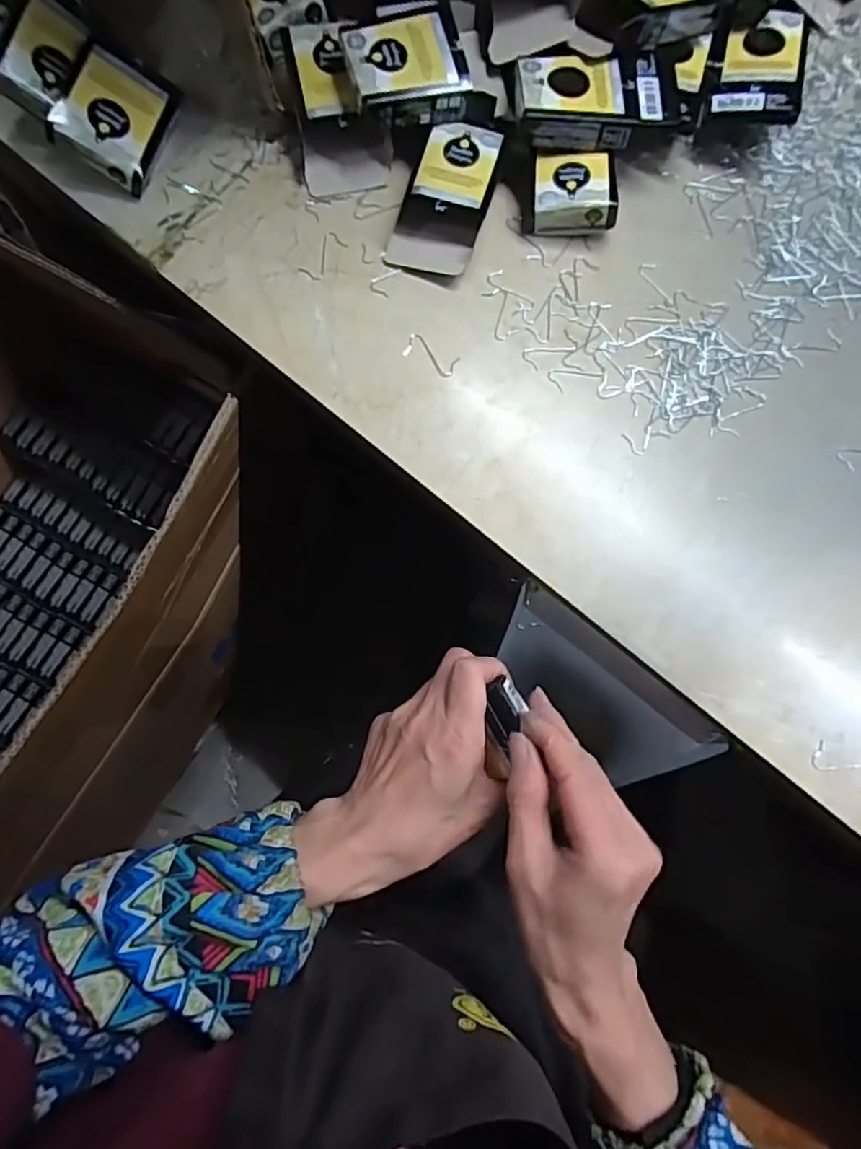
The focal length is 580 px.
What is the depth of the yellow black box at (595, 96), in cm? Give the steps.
Opposite edges: (513, 103), (678, 103)
Real size ≈ 10.3 cm
Size in the image = 678 − 513 = 165 px
Distance from the camera = focal length × real size / size in the image = 580 × 10.3 / 165 = 36.2 cm
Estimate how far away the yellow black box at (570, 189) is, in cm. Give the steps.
Opposite edges: (523, 208), (618, 207)
Real size ≈ 6.1 cm
Size in the image = √((618 − 523)² + (208 − 207)²) = 95 px
Distance from the camera = focal length × real size / size in the image = 580 × 6.1 / 95 = 37.2 cm
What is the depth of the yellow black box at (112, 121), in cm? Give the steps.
Opposite edges: (51, 109), (151, 167)
Real size ≈ 7.3 cm
Size in the image = √((151 − 51)² + (167 − 109)²) = 116 px
Distance from the camera = focal length × real size / size in the image = 580 × 7.3 / 116 = 36.5 cm
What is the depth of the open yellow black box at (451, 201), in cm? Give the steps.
Opposite edges: (472, 124), (421, 273)
Real size ≈ 10.1 cm
Size in the image = √((472 − 421)² + (273 − 124)²) = 157 px
Distance from the camera = focal length × real size / size in the image = 580 × 10.1 / 157 = 37.3 cm
